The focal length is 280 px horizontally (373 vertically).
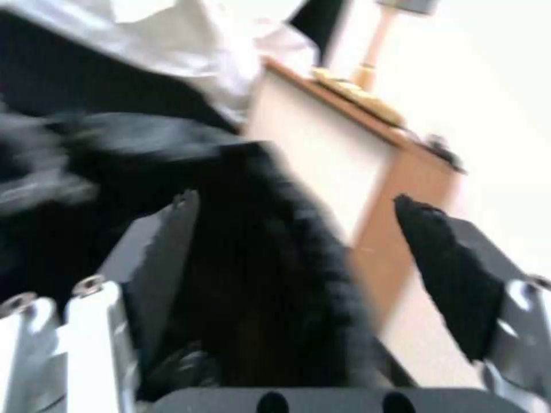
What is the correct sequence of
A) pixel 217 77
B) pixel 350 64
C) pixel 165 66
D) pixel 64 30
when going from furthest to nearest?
pixel 350 64 → pixel 217 77 → pixel 165 66 → pixel 64 30

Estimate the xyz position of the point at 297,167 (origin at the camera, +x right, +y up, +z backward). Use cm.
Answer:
(4.3, 6.0, -55.9)

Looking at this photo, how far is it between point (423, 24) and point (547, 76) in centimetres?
28.3

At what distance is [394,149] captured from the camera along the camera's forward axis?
1.493ft

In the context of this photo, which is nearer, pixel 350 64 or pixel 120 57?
pixel 120 57

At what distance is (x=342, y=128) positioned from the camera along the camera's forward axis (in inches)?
19.01

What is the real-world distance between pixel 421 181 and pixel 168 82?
573 millimetres

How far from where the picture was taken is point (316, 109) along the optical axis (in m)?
0.524

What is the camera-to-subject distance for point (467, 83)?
25.57 inches

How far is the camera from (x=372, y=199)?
47.6cm

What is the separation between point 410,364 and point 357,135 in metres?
0.505

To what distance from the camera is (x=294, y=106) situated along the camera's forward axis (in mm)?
564

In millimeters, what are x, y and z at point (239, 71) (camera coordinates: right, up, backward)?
(-98, 274, -746)

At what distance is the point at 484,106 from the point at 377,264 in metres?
0.367

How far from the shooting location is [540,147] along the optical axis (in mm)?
556

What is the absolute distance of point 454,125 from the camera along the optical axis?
2.179ft

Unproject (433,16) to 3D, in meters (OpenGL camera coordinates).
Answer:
(0.405, 0.370, -0.709)

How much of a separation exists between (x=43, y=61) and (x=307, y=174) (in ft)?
1.656

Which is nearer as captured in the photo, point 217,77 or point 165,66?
point 165,66

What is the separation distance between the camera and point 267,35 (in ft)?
2.593

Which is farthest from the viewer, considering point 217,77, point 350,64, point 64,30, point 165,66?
point 350,64

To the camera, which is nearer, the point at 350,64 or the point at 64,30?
the point at 64,30

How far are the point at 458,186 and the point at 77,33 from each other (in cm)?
81.9
